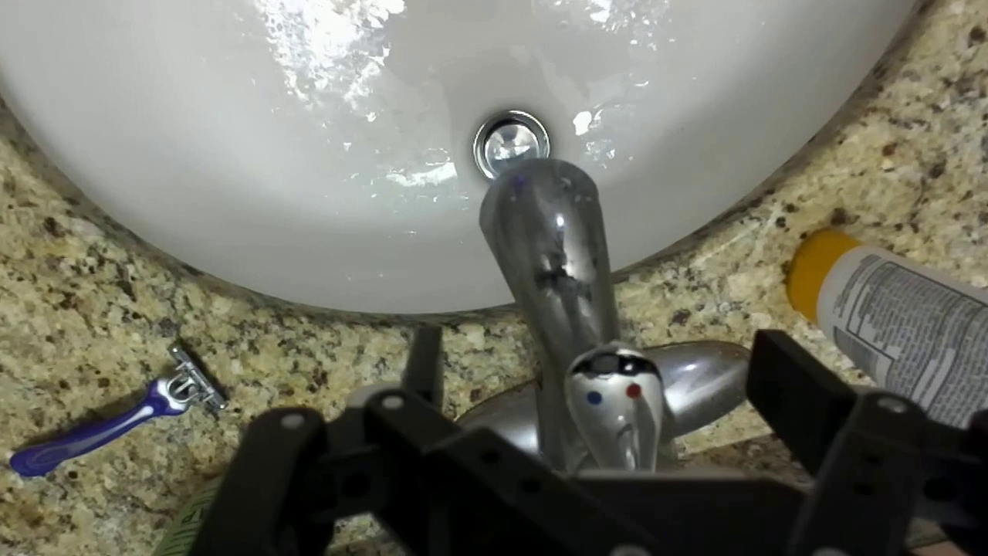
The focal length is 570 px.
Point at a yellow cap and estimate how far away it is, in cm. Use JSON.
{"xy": [815, 270], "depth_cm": 24.6}
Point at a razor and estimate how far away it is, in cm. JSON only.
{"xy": [101, 432], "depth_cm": 26.9}
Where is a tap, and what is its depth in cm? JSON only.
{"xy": [558, 248], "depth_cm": 18.8}
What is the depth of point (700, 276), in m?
0.268
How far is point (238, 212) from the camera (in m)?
0.265
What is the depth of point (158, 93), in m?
0.243
